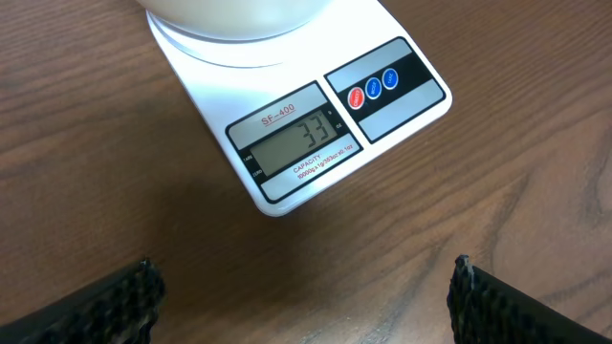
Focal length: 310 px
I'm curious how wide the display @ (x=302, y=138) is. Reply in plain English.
It's about 0.019 meters across.
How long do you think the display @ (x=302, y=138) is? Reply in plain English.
I'd guess 0.051 meters.
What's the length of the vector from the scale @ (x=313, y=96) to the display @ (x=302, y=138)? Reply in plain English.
Approximately 0.029 meters.
